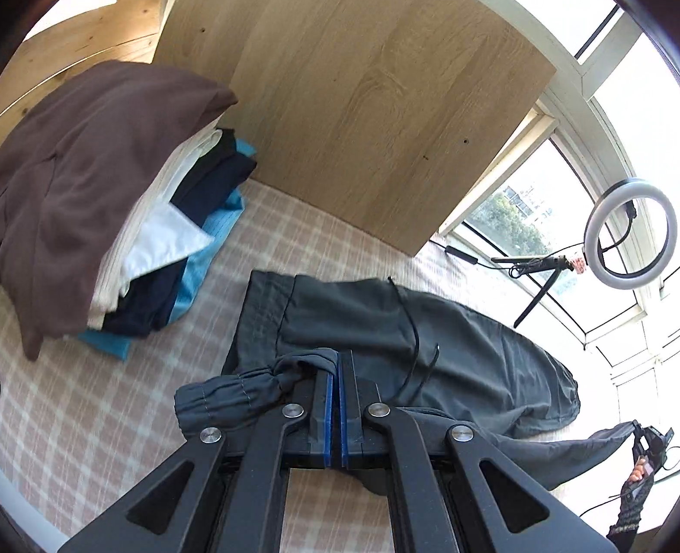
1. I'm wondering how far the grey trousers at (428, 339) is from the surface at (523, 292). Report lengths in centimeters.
About 45.8 cm apart.
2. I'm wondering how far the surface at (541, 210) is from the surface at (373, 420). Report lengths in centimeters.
About 63.4 cm apart.
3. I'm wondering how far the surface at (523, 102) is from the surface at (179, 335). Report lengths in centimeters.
About 50.4 cm apart.
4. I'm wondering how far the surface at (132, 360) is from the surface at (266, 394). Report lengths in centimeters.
About 19.0 cm apart.
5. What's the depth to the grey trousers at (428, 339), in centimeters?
32.9 cm from the camera.
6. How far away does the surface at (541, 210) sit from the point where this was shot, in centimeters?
46.6 cm, roughly.
